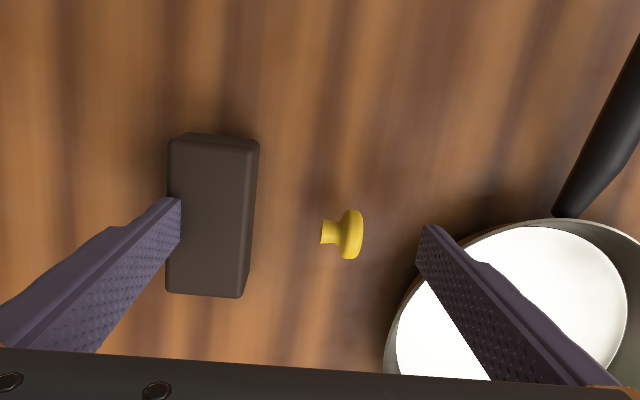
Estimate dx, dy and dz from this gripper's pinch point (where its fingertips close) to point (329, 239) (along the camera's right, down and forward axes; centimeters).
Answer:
(1.5, 0.4, 0.6)

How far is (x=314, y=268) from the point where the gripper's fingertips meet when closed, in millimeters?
52

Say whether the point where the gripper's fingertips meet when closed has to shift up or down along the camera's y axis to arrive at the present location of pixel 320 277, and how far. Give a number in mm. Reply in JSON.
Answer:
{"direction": "down", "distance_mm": 34}

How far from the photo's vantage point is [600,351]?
275 mm

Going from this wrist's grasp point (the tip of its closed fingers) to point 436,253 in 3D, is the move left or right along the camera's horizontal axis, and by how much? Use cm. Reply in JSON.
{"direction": "right", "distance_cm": 6.6}

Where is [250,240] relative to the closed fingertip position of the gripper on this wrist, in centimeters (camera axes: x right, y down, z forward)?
(-3.2, 0.6, 2.0)

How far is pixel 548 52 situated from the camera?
21.9cm

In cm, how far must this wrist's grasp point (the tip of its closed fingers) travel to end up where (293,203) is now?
3.4

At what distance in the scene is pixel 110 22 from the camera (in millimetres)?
204

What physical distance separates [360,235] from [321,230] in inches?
0.91

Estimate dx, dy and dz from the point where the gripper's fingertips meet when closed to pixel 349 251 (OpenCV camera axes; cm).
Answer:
(2.5, 1.0, 0.1)

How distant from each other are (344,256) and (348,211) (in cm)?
2.5

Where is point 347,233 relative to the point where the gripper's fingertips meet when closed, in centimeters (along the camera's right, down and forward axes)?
(2.4, 0.0, -0.1)

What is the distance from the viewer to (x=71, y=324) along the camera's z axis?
10.3cm

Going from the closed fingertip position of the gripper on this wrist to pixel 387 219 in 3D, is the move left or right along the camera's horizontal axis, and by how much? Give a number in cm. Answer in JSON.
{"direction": "right", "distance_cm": 5.2}

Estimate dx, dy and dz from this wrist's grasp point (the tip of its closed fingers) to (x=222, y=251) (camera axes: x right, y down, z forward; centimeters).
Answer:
(-4.4, 1.0, 0.0)

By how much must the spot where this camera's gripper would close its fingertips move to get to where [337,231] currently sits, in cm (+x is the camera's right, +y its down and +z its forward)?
(1.9, 0.0, 0.5)

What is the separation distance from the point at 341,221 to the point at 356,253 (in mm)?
20

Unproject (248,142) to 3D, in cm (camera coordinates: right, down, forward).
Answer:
(-3.9, -3.1, 20.8)

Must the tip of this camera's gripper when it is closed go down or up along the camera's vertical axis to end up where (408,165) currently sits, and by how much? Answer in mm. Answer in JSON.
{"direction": "up", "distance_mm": 39}
